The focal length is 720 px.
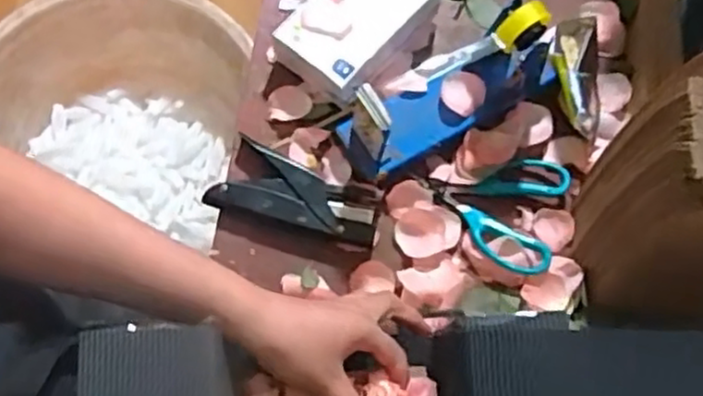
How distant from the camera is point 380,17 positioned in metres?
0.655

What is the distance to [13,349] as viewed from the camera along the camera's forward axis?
43.5 cm

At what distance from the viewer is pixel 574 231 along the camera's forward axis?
658 millimetres

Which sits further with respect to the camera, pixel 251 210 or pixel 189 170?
pixel 189 170

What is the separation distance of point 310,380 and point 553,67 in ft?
1.233

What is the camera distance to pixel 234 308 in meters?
0.473

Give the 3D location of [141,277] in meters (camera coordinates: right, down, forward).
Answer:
(-0.138, 0.052, 0.461)

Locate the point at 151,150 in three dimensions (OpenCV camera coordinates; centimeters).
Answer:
(-40.5, -9.5, 142.6)

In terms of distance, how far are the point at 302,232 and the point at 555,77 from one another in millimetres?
272

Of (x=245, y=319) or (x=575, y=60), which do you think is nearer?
(x=245, y=319)

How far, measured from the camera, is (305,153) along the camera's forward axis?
2.219 ft

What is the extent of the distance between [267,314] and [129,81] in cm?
111.5

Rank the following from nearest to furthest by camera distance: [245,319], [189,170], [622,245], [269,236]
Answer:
[245,319]
[622,245]
[269,236]
[189,170]

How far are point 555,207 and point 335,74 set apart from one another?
23.3 cm

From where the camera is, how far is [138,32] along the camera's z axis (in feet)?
4.705

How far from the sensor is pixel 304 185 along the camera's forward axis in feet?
2.112

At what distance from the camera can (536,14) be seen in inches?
22.70

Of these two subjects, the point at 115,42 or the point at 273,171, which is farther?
the point at 115,42

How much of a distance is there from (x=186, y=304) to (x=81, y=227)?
0.277 feet

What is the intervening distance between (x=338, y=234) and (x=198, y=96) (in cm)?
91.5

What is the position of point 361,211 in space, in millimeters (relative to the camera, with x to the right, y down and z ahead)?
(8, 12, 643)

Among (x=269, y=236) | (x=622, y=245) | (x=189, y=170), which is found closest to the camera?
(x=622, y=245)

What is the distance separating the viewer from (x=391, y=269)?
0.649 metres
